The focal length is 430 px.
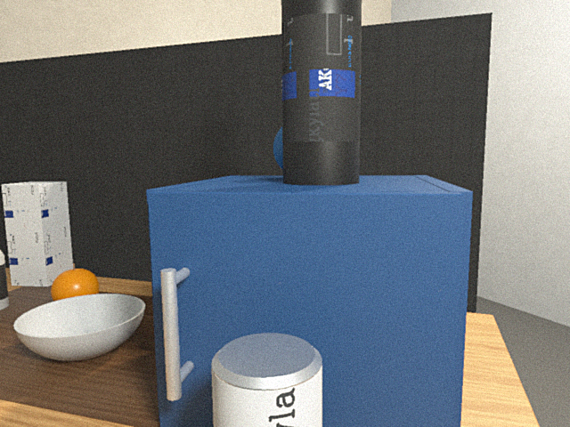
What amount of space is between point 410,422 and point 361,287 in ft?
0.371

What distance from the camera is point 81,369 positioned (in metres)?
0.484

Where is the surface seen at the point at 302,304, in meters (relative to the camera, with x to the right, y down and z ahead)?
(0.013, 0.071, 0.332)

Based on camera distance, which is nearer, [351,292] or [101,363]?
[351,292]

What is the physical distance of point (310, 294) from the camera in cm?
32.9

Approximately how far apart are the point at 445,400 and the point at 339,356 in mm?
85

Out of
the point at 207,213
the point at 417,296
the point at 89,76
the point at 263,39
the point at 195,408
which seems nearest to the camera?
the point at 417,296

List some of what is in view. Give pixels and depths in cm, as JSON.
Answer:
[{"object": "bowl", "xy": [79, 322], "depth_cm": 58.0}, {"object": "box", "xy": [37, 231], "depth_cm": 77.8}]

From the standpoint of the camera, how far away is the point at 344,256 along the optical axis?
0.321 m

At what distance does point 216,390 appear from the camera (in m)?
0.241

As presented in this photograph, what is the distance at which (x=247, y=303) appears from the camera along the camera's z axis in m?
0.340

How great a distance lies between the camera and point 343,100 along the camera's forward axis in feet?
1.263

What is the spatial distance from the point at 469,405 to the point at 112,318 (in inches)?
17.82

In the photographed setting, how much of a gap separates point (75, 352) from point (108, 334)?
38 millimetres

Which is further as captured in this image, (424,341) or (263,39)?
(263,39)

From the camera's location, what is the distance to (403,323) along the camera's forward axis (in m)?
0.319

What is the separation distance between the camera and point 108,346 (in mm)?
493

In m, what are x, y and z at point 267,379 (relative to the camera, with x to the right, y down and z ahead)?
(-0.009, 0.089, 0.227)
